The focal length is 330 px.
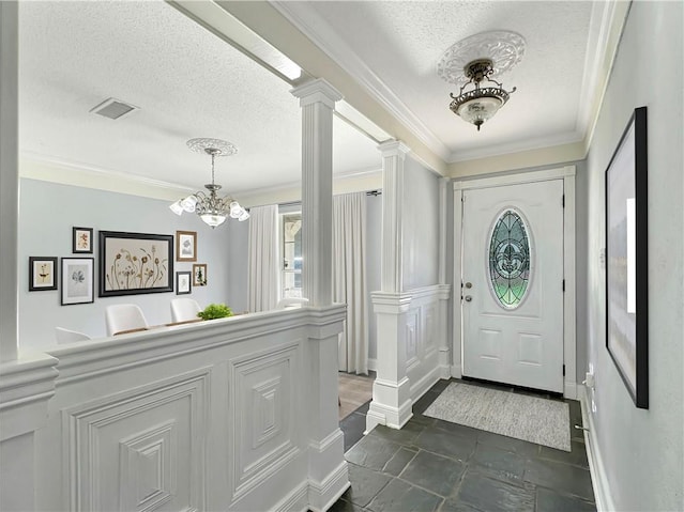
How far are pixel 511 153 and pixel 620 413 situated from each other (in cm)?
279

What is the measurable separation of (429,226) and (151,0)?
2866mm

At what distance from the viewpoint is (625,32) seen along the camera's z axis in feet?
4.36

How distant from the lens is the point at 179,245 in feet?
16.6

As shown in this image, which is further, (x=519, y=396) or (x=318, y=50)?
(x=519, y=396)

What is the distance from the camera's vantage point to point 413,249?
317 cm

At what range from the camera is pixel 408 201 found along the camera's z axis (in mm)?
3066

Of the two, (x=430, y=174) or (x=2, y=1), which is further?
(x=430, y=174)

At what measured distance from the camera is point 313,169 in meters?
1.84

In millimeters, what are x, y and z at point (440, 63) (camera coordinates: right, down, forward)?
(603, -1182, 2040)

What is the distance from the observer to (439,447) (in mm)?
2390

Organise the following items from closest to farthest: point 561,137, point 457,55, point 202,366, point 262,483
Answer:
1. point 202,366
2. point 262,483
3. point 457,55
4. point 561,137

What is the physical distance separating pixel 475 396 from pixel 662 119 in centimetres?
299

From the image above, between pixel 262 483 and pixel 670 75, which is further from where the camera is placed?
pixel 262 483

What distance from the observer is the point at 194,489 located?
4.30 ft

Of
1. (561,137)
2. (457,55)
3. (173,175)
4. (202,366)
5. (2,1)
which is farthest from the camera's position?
(173,175)

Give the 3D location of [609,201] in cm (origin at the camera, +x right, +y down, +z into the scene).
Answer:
(129, -26, 160)

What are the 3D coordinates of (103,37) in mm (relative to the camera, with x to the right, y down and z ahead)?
(-1270, -1162, 1766)

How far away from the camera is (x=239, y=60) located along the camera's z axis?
1.99 meters

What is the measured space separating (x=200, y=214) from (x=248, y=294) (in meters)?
2.26

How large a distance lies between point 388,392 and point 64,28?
3.10 metres

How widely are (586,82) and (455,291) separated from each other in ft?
7.24

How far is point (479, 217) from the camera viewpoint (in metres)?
3.64
